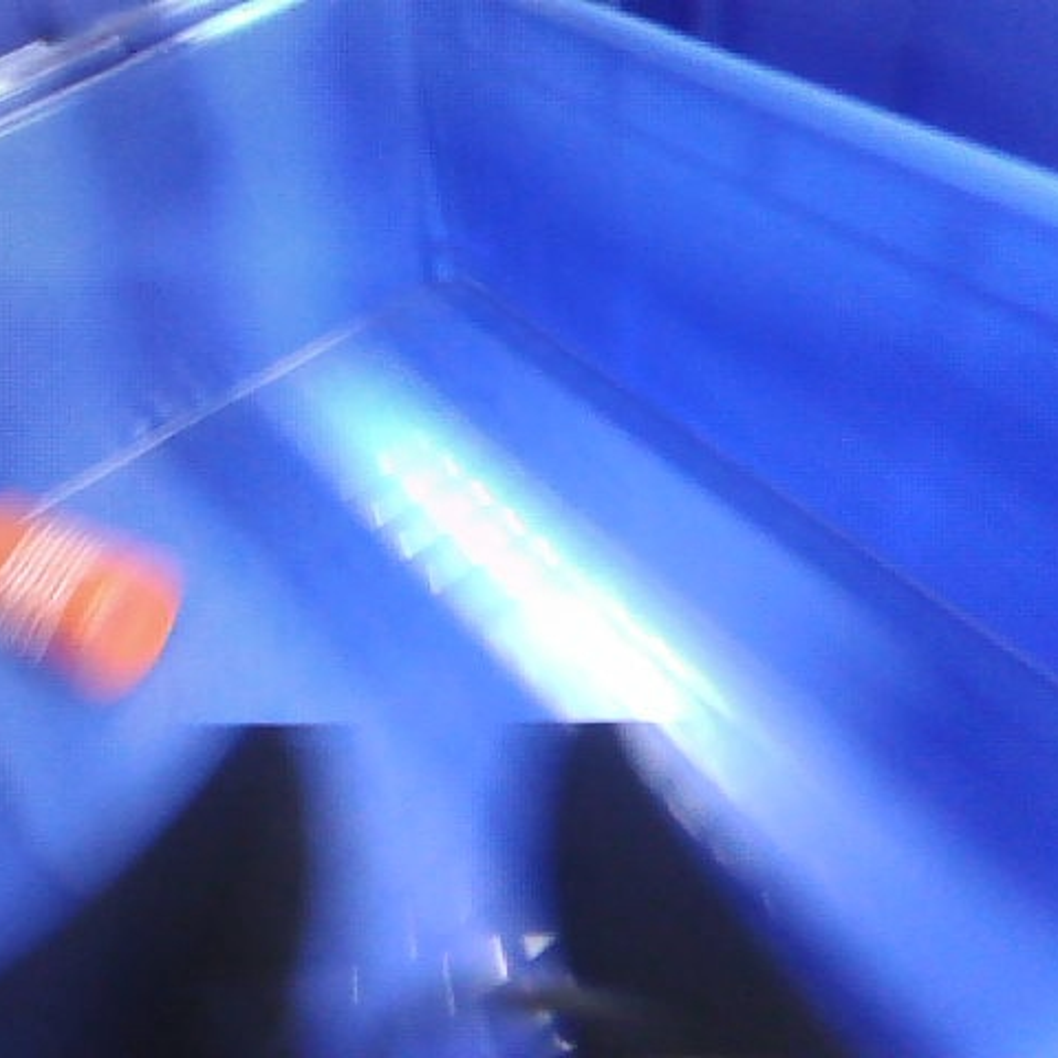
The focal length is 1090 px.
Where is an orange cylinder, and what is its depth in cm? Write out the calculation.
Position in the image: (67, 594)
Edges: (20, 655), (95, 528)
Size in the image = √((95 - 20)² + (655 - 528)²) = 147 px
Physical size ≈ 5.6 cm
Distance from the camera = focal length × physical size / size in the image = 1090 × 5.6 / 147 = 41.5 cm
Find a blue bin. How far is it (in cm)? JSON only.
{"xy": [547, 362], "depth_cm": 46.7}
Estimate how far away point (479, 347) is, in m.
0.494
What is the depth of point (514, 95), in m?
0.406
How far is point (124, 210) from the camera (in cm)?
42.4
